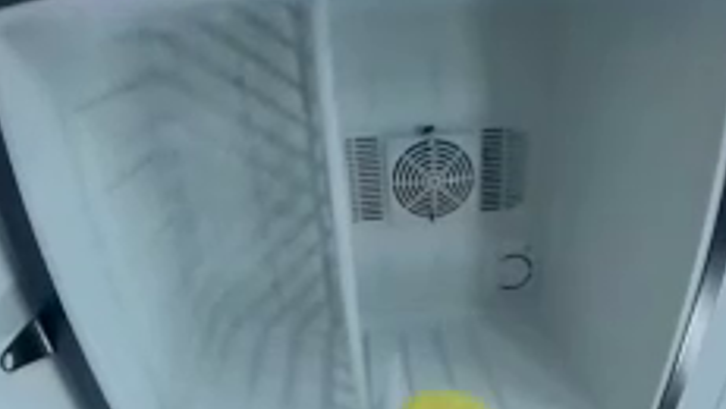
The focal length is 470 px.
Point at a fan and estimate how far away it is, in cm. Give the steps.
Location: (435, 177)
Opposite edges: (404, 206), (462, 149)
Span in the image = √((462 - 404)² + (206 - 149)²) = 81 px
Actual span ≈ 7.7 cm
Depth = focal length · actual span / span in the image = 470 · 7.7 / 81 = 44.7 cm
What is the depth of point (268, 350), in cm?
47.6
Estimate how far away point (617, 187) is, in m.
0.35
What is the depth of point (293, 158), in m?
0.43
